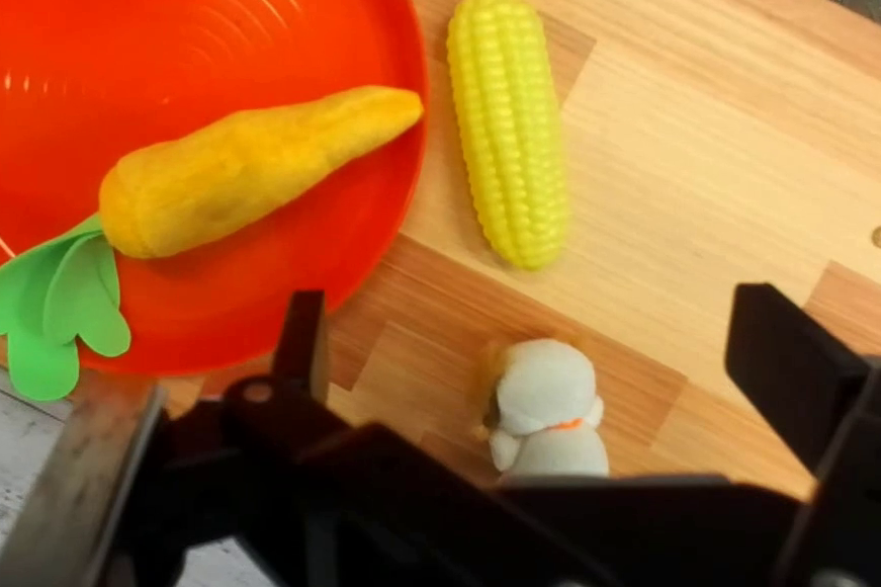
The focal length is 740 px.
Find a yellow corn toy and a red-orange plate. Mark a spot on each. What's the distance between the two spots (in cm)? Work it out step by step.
Yellow corn toy: at (507, 100), depth ≈ 23.4 cm
Red-orange plate: at (124, 1), depth ≈ 25.6 cm
Difference in the image plane ≈ 13.4 cm
Depth difference = 25.6 - 23.4 = 2.2 cm
Total distance = √(difference in the image plane² + depth difference²) = √(13.4² + 2.2²) = 13.6 cm
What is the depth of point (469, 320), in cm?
27.1
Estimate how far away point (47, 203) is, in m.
0.265
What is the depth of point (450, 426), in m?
0.276
